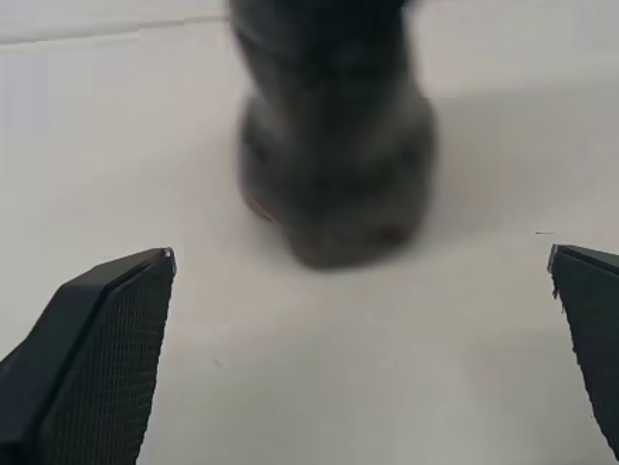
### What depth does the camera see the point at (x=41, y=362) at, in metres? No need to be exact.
~0.06 m

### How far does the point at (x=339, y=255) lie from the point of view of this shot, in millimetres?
~158 mm

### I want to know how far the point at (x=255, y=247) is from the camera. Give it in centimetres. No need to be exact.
~16 cm

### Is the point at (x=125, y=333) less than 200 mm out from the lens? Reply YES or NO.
YES

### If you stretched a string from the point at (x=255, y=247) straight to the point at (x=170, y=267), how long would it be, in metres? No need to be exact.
~0.06 m

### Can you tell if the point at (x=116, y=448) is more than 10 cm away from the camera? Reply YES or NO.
NO

